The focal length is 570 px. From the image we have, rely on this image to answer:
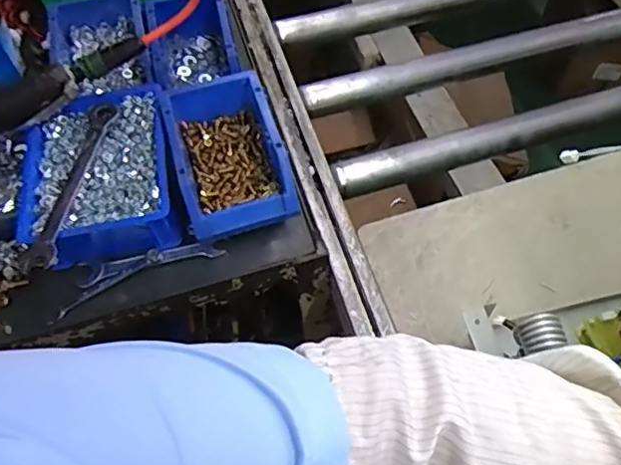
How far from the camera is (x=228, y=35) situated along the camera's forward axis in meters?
0.71

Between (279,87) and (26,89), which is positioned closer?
(26,89)

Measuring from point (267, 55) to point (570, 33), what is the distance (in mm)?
441

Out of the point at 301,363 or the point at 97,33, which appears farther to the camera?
the point at 97,33

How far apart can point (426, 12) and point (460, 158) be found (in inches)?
11.77

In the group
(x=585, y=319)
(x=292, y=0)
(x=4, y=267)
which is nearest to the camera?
(x=585, y=319)

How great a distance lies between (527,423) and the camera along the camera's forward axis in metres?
0.30

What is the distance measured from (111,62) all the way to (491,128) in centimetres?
46.1

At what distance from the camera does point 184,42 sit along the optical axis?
2.492 ft

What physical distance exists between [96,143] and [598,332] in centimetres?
54.9

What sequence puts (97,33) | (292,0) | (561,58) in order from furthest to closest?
(561,58) > (292,0) > (97,33)

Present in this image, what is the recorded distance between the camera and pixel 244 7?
2.664 feet

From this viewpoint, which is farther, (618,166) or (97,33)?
(97,33)

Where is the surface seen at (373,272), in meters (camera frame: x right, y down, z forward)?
(0.068, 0.042, 0.601)

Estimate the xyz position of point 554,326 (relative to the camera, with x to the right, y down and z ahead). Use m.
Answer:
(0.178, 0.068, 0.403)

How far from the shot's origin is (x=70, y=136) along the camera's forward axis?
0.64 meters

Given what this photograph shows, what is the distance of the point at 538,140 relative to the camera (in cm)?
73.3

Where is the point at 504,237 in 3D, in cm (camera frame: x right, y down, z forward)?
(21.6, 0.6, 61.6)

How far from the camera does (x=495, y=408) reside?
29.8cm

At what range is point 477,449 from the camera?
289 mm

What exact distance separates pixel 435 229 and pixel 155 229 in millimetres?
297

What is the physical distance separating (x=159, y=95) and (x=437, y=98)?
57.4 centimetres

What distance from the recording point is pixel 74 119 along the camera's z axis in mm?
647
